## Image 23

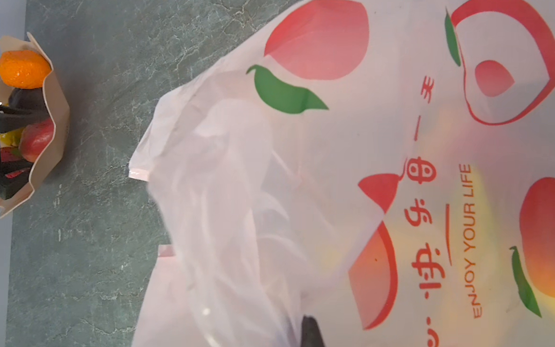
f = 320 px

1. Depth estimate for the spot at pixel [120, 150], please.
41.8 cm
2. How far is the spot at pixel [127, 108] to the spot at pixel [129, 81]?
3.1 cm
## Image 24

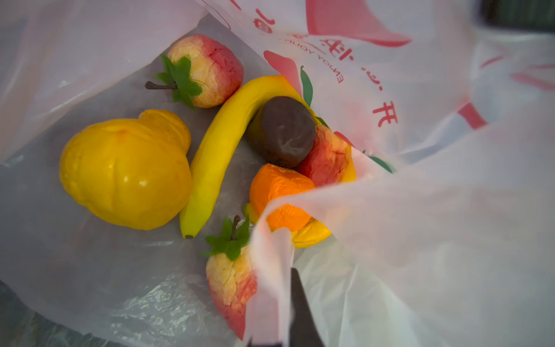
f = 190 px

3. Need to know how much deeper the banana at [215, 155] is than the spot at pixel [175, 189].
3.9 cm
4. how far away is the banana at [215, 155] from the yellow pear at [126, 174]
6.4 cm
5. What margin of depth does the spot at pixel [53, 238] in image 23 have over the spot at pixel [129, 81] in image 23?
7.7 cm
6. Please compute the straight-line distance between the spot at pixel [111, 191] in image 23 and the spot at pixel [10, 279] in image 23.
31.2 cm
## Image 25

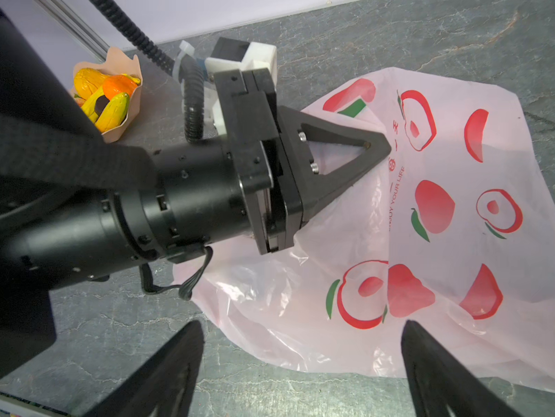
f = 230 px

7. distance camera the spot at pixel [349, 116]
17.6 cm
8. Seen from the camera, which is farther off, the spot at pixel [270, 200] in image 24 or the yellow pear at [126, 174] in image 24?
The spot at pixel [270, 200] in image 24
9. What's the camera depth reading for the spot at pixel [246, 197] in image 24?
18.5 cm
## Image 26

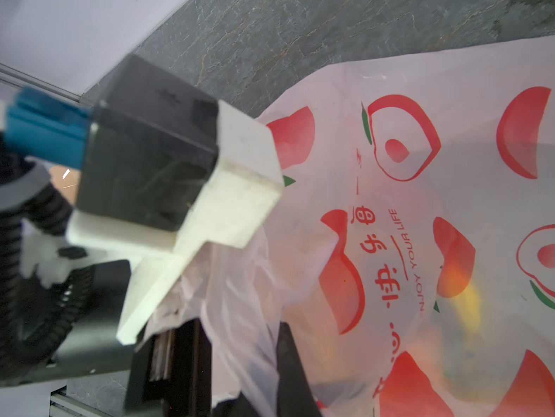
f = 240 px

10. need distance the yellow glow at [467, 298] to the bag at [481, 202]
7.4 cm
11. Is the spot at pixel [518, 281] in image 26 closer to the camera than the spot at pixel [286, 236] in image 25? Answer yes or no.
No
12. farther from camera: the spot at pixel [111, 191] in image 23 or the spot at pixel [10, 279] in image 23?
The spot at pixel [10, 279] in image 23
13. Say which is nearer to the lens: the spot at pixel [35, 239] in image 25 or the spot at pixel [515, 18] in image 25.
The spot at pixel [35, 239] in image 25
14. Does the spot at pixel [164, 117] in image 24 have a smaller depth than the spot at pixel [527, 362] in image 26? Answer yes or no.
Yes
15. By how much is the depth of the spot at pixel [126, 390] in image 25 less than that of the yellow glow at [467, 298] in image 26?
13.3 cm
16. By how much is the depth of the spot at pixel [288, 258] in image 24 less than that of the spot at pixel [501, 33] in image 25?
23.7 cm
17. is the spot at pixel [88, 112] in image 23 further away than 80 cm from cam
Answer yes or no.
No
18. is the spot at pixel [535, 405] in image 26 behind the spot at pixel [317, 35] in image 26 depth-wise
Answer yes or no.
No
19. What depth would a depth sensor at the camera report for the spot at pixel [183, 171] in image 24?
11.8 cm
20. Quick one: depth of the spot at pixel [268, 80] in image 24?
17.4 cm
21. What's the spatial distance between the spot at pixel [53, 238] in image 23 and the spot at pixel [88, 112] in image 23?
18.6 cm
